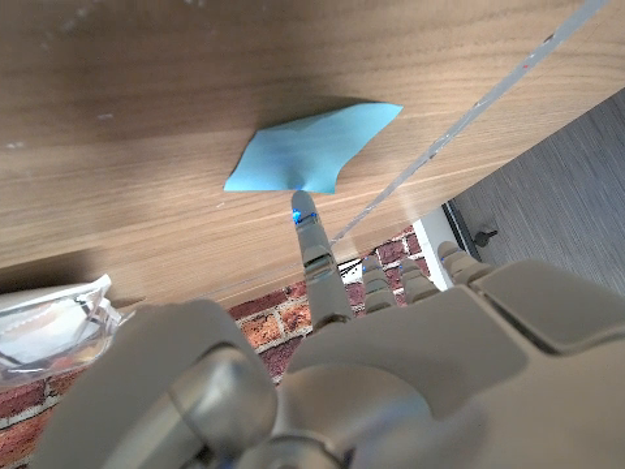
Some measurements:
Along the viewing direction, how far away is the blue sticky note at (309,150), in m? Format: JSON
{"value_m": 0.156}
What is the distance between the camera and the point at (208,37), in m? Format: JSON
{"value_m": 0.086}
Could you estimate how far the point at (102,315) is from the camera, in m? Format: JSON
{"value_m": 0.223}
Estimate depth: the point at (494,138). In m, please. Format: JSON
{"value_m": 0.259}
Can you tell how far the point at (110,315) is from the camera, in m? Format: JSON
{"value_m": 0.235}
